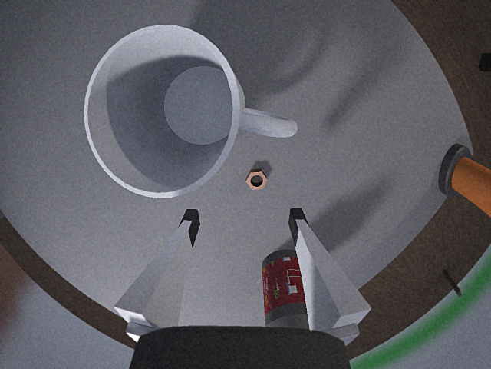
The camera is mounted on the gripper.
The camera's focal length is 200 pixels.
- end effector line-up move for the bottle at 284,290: 1.7 inches to the right and 3.9 inches down
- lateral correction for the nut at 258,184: right
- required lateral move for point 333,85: right
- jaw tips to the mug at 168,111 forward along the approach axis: 2.6 inches
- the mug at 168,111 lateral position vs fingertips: 3.0 inches to the left
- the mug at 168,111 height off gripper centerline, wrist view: 3.0 inches up
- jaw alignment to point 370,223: 7.0 inches to the right and 2.5 inches down
